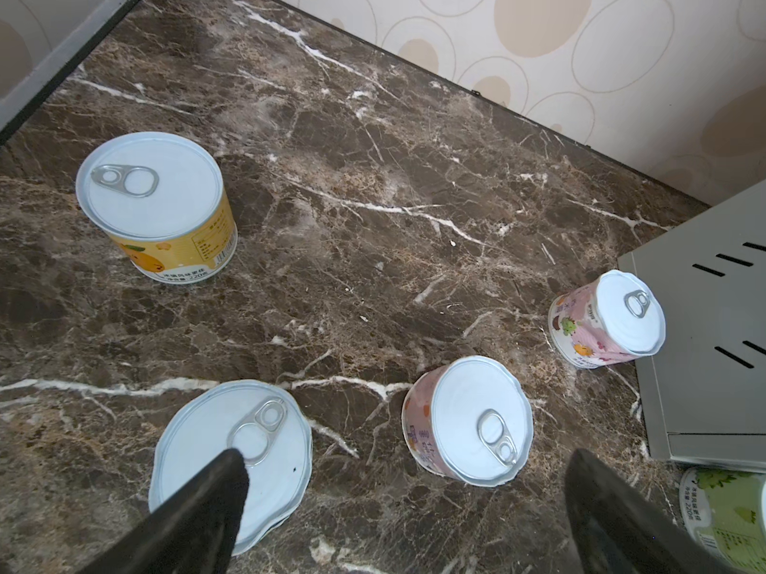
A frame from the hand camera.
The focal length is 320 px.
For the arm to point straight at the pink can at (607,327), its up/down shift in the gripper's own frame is 6.3 centimetres down.
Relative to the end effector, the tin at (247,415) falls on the left.
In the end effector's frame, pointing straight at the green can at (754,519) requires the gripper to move down.
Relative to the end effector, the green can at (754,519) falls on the right.
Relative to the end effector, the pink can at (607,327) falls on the right.
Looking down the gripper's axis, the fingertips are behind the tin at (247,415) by 6.3 centimetres.
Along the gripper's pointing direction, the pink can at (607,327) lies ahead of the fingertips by 16.4 centimetres.
